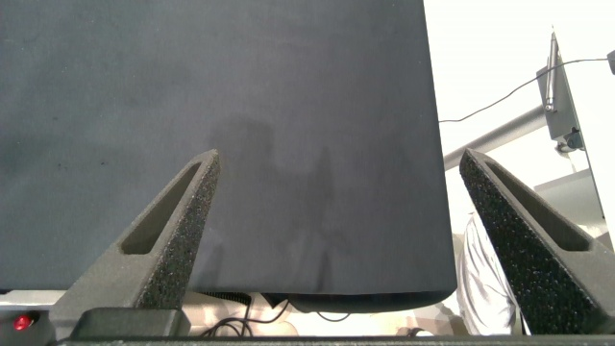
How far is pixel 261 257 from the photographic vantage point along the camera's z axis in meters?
0.297

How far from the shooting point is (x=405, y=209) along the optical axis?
0.351m

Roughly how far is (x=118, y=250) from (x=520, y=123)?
2.705ft

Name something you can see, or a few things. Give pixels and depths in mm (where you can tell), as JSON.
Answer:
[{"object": "dark mat", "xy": [240, 115], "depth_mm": 331}, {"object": "thin cable", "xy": [491, 105]}, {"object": "metal bracket", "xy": [562, 91], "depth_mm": 594}]

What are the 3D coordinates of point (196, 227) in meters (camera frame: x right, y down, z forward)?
(-0.037, 0.017, 0.101)

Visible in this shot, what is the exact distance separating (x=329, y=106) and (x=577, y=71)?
53.0 cm

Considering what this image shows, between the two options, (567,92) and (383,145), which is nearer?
(383,145)

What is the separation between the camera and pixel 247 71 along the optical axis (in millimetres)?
348

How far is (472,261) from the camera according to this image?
805 millimetres

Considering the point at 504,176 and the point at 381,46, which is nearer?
the point at 504,176

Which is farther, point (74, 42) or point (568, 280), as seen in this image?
point (74, 42)

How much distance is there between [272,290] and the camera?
29.1 cm

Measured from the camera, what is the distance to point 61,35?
303 mm

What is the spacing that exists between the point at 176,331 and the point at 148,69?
0.323 metres

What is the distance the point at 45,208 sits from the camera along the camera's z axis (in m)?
0.259

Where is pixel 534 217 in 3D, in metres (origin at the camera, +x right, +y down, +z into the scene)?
(0.066, 0.013, 0.092)

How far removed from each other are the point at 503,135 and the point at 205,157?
821 millimetres

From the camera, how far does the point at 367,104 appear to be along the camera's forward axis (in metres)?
0.378
